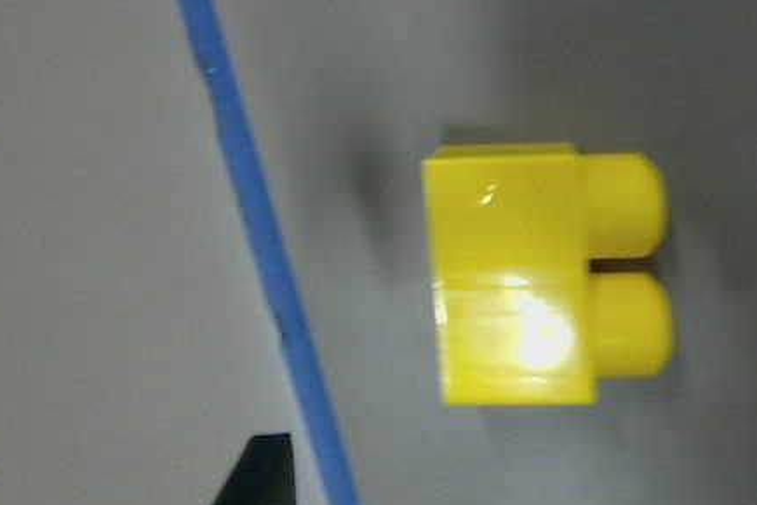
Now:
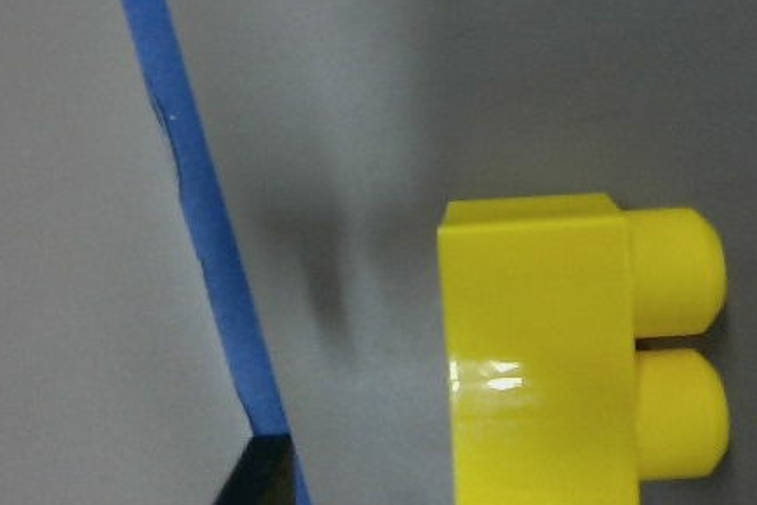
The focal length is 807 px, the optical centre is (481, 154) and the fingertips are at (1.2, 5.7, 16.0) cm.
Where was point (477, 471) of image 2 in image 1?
[458, 362]
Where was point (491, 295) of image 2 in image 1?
[468, 219]
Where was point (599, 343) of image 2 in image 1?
[556, 263]
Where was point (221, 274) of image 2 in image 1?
[253, 201]
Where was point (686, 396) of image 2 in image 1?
[636, 310]
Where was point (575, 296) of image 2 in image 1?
[536, 222]
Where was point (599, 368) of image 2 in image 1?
[556, 283]
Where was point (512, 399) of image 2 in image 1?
[485, 305]
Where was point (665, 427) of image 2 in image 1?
[618, 334]
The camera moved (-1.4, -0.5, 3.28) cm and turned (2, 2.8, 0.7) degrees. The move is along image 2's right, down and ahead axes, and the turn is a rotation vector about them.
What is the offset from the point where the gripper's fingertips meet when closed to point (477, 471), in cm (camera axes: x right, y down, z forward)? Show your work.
Same point in image 1: (458, 362)
Lens distortion: small
Corrected for the turn = (458, 362) rotated by (-2, -2.8, -0.7) degrees = (421, 393)
Shift in y = 393 - 471 = -78 px
Pixels from centre = 393 - 154 = 239 px
Depth = (focal length · move down - pixels from centre · move ahead) / shift = (807 · (-0.5) - 239 · 3.28) / (-78) = (-403.5 - 783.92) / (-78) = -1187.42 / (-78) = 15.2 cm
Right of the camera = (x - centre x) · depth / focal length = (477 - 481) · 15.2 / 807 = -0.1 cm
Down from the camera = (y - centre y) · depth / focal length = (471 - 154) · 15.2 / 807 = 6.0 cm
From the fingertips = (right, down, depth) - fingertips = (-0.1, 6.0, 15.2) - (1.2, 5.7, 16.0) = (-1.3, 0.3, -0.8) cm
Between the fingers? yes
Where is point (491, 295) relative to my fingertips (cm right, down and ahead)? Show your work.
Same point in image 1: (468, 219)
Lens distortion: small
Corrected for the turn = (468, 219) rotated by (-2, -2.8, -0.7) degrees = (429, 248)
Shift in x = 429 - 491 = -62 px
Pixels from centre = 429 - 481 = -52 px
Depth = (focal length · move right - pixels from centre · move ahead) / shift = (807 · (-1.4) - (-52) · 3.28) / (-62) = (-1129.8 - (-170.56)) / (-62) = -959.24 / (-62) = 15.5 cm
Right of the camera = (x - centre x) · depth / focal length = (491 - 481) · 15.5 / 807 = 0.2 cm
Down from the camera = (y - centre y) · depth / focal length = (295 - 154) · 15.5 / 807 = 2.7 cm
From the fingertips = (right, down, depth) - fingertips = (0.2, 2.7, 15.5) - (1.2, 5.7, 16.0) = (-1.0, -3.0, -0.5) cm
Between the fingers? no
